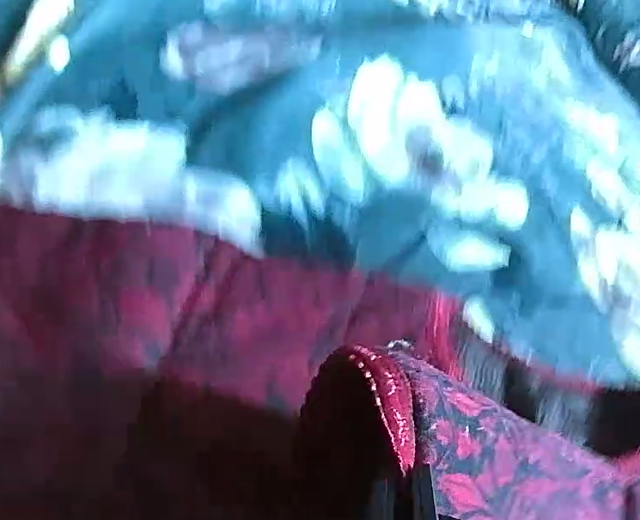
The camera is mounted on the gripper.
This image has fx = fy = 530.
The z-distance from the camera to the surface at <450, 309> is 24.5 cm.
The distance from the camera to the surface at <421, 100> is 41.2 cm.
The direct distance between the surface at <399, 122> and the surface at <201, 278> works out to 23.3 cm.
